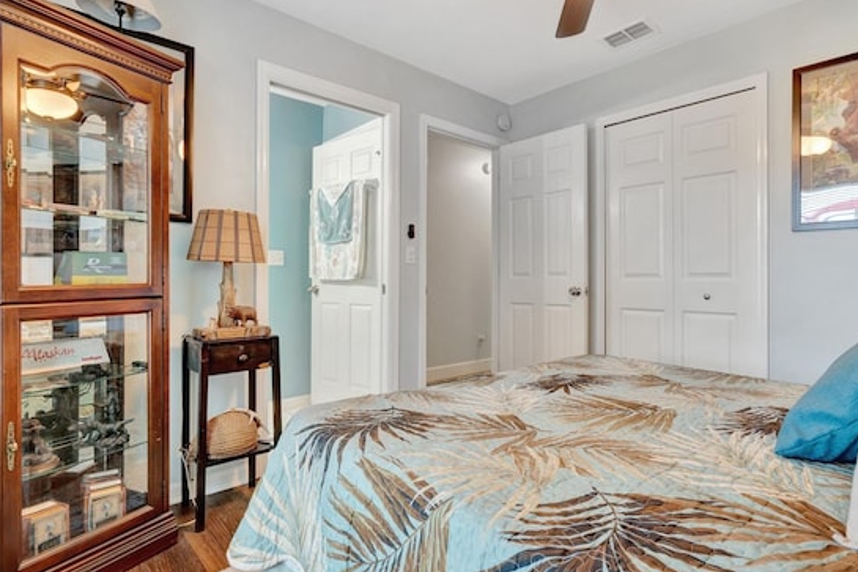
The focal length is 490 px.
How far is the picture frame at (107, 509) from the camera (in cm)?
175.5
